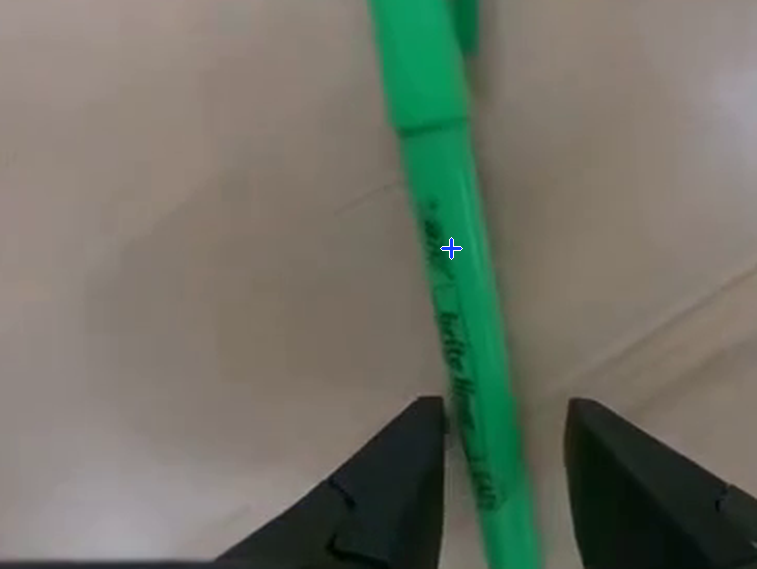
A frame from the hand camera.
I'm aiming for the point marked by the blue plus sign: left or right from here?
Left.
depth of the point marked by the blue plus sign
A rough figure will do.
About 96 mm.
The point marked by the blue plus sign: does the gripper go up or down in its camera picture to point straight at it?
Up.
